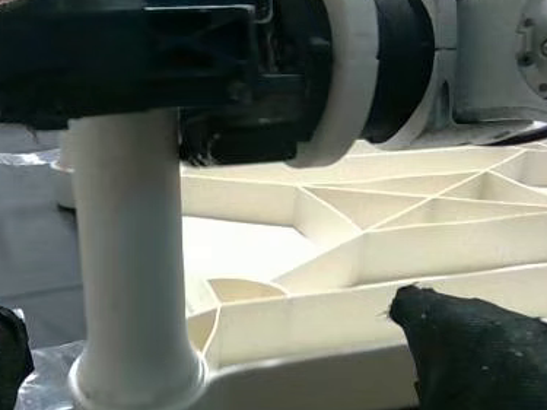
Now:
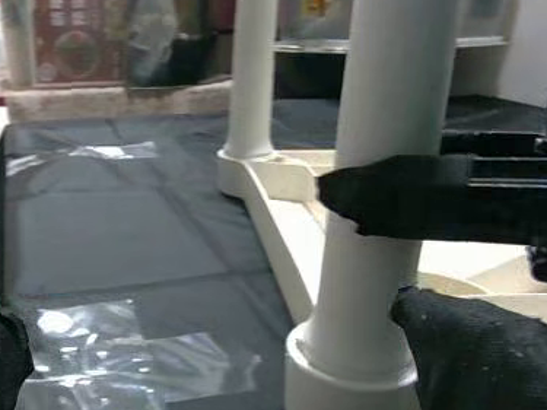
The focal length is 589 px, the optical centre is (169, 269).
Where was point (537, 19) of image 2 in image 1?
hidden
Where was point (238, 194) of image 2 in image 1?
hidden
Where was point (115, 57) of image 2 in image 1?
hidden
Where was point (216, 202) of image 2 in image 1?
hidden
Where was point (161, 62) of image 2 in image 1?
hidden
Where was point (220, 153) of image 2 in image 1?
hidden
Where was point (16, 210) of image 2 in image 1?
out of view
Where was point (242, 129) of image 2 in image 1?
hidden
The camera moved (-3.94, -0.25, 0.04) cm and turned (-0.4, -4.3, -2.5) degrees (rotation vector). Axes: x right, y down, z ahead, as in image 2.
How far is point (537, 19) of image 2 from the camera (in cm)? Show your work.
Same point in image 1: hidden, so can't triangulate
Depth by eye ≈ 89.4 cm
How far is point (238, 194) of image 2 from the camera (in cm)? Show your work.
Same point in image 1: hidden, so can't triangulate
Depth by eye ≈ 53.7 cm
